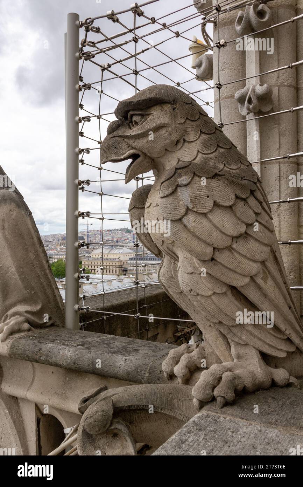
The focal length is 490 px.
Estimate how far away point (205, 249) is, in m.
1.823
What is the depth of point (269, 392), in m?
1.893
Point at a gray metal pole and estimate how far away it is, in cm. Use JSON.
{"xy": [72, 173], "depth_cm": 286.6}
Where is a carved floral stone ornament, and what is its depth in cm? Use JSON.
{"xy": [254, 98], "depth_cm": 251.6}
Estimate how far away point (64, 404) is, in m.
2.503
